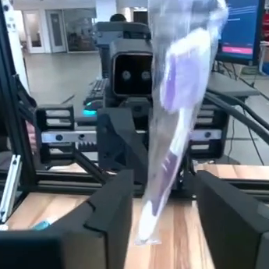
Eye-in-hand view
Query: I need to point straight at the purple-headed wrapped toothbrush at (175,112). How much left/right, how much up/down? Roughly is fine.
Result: right: 0 centimetres, up: 3 centimetres
